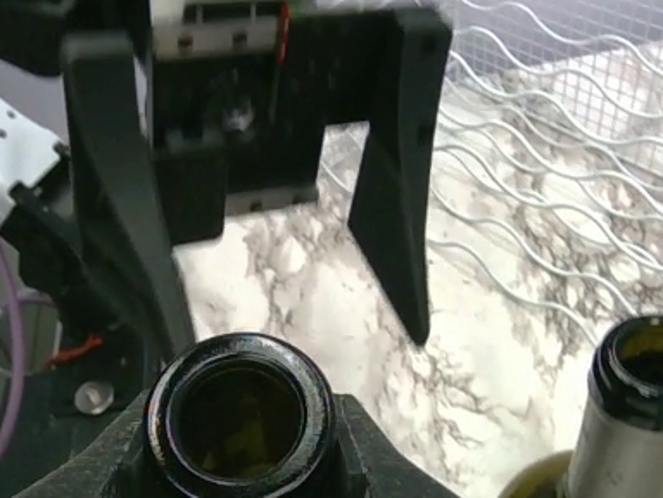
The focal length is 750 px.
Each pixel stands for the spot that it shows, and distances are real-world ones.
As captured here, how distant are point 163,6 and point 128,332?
374mm

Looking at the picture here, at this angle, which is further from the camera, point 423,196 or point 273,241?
point 273,241

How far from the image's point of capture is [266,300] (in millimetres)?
606

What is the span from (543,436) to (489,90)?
38.6 centimetres

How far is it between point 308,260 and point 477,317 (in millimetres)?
150

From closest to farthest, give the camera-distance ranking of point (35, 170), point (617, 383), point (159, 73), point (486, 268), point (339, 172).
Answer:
point (617, 383) < point (159, 73) < point (35, 170) < point (486, 268) < point (339, 172)

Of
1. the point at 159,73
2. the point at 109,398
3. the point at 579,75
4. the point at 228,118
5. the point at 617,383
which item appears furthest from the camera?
the point at 579,75

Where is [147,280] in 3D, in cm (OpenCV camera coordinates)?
(-6.3, 1.1, 25.2)

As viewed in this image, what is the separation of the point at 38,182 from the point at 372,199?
283mm

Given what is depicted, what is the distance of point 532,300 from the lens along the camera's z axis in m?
0.571

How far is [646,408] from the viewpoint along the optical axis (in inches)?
6.82

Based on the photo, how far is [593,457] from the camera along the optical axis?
197 millimetres

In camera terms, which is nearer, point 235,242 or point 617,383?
point 617,383

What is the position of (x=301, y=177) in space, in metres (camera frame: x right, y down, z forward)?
(-0.013, -0.030, 0.321)

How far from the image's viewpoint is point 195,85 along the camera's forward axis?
0.909ft

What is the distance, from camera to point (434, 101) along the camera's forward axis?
295mm

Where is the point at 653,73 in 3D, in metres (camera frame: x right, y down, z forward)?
(0.307, -0.166, 0.752)

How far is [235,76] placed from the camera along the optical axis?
28.2cm

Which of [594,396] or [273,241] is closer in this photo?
[594,396]

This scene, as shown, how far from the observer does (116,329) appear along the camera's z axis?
22.93 inches

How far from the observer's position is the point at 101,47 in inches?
9.26

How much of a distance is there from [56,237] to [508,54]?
0.502 m

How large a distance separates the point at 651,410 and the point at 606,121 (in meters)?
0.587
